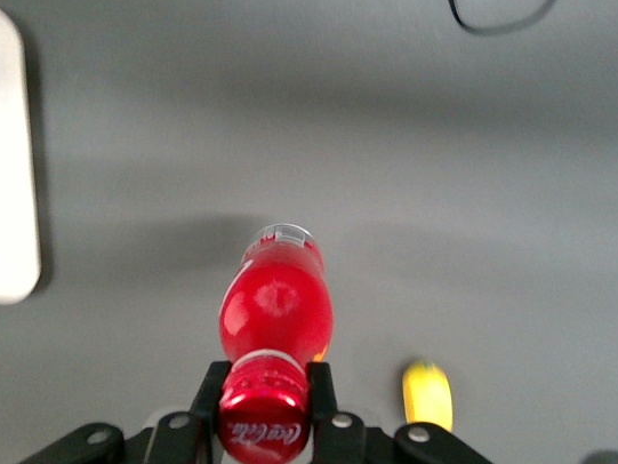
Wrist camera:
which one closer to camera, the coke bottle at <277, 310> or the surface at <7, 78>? The coke bottle at <277, 310>
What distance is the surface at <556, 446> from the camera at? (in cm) 51.6 cm
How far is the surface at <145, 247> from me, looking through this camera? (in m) 0.422 m
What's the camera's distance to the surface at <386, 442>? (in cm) 10.7 cm
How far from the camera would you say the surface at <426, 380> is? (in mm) 444 mm
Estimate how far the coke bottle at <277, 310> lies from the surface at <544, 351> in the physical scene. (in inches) 16.5 in
